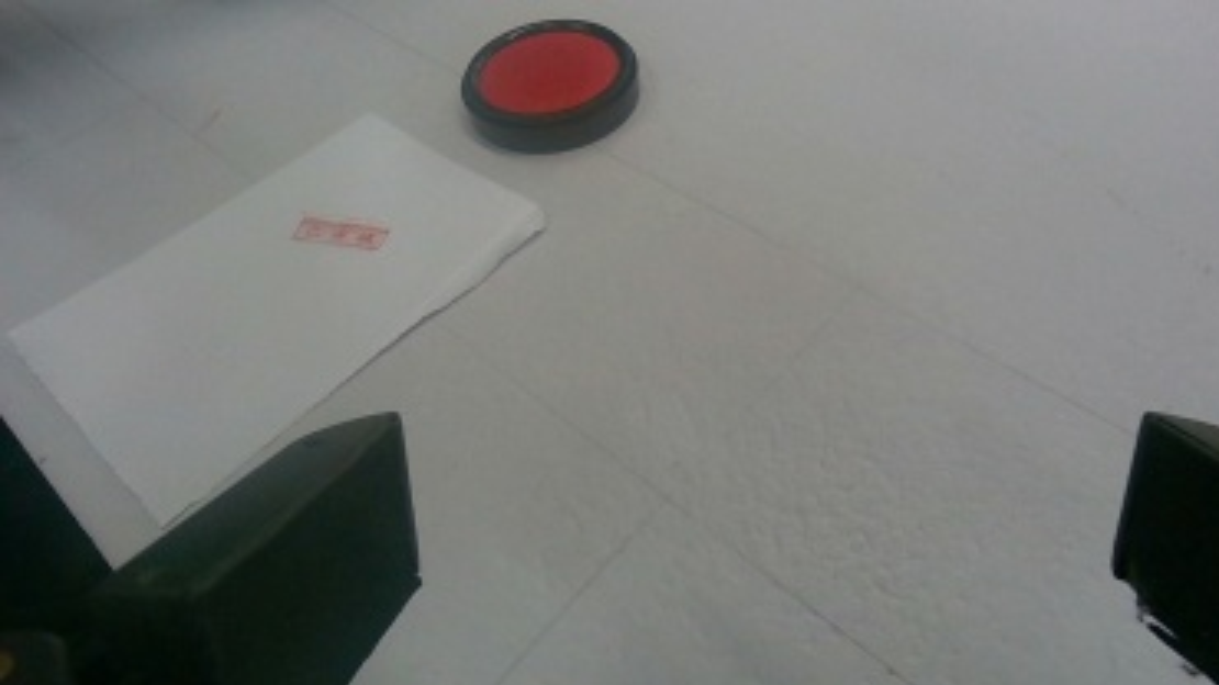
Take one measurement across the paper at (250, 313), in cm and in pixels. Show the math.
True size ≈ 14.6 cm
Endpoints: (86, 431), (459, 165)
Size in the image = √((459 − 86)² + (431 − 165)²) = 458 px
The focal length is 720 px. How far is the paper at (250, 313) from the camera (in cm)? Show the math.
Depth = focal length × true size ÷ size in the image = 720 × 14.6 ÷ 458 = 23.0 cm
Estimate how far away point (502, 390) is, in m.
0.21
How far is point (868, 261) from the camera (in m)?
0.23
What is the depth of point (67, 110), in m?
0.30
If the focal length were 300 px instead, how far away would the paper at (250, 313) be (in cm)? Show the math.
Depth = focal length × true size ÷ size in the image = 300 × 14.6 ÷ 458 = 9.6 cm
